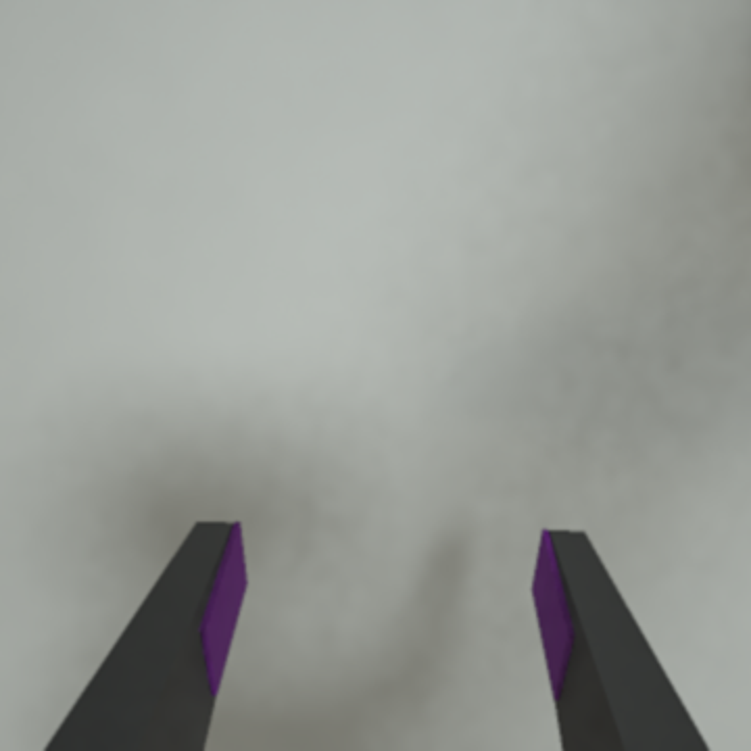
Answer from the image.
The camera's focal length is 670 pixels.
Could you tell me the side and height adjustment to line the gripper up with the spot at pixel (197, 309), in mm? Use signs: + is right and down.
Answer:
(-51, -21)
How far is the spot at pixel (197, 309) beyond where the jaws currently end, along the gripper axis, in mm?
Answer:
66
